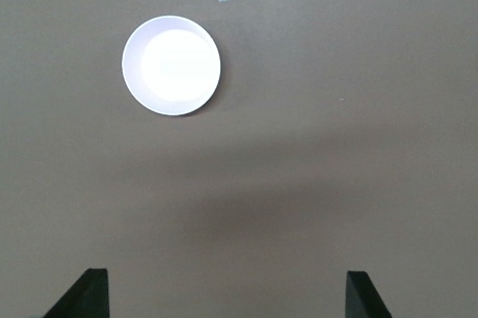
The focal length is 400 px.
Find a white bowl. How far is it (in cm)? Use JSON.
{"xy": [171, 64], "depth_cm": 52.5}
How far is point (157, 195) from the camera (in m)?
0.560
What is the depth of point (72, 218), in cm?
56.6
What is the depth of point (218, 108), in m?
0.538
